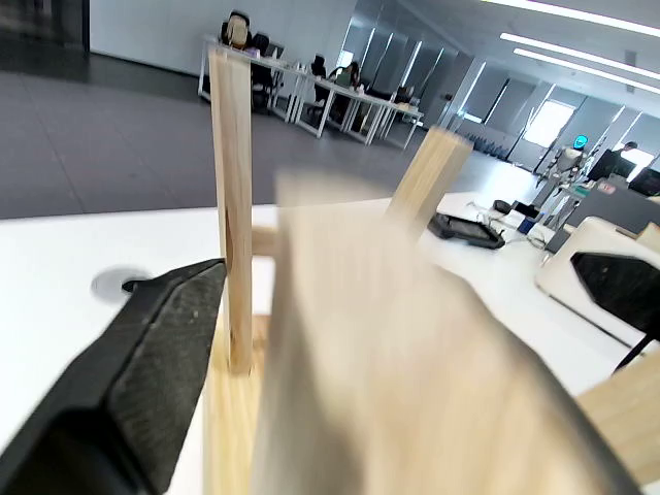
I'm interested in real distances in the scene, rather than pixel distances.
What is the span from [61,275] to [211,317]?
0.316m

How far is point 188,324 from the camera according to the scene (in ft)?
0.239

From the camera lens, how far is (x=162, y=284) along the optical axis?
0.073 metres

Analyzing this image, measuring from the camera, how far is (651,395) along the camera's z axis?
0.115 m

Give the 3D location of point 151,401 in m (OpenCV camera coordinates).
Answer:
(-0.033, 0.027, 0.060)

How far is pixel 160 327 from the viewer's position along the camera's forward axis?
0.063 meters

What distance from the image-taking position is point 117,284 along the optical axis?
0.322m

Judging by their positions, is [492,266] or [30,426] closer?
[30,426]

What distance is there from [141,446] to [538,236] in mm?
1264

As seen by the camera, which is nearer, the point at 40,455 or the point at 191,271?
the point at 40,455

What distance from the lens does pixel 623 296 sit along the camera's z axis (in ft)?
0.519

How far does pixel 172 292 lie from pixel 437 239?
0.740m

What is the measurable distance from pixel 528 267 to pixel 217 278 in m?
0.896

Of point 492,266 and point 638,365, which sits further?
point 492,266

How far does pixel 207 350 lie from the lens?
8.3cm

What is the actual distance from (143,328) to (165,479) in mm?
33

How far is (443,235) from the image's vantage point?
2.451ft

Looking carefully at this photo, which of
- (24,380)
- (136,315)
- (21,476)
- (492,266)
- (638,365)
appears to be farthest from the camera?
(492,266)

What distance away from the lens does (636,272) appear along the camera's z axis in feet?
0.501

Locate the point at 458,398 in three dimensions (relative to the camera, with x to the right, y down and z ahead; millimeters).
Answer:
(27, 29, 64)

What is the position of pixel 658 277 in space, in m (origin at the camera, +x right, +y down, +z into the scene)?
(0.159, 0.010, 0.147)

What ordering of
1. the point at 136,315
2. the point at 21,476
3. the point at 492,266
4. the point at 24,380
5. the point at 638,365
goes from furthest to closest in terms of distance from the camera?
the point at 492,266
the point at 24,380
the point at 638,365
the point at 136,315
the point at 21,476
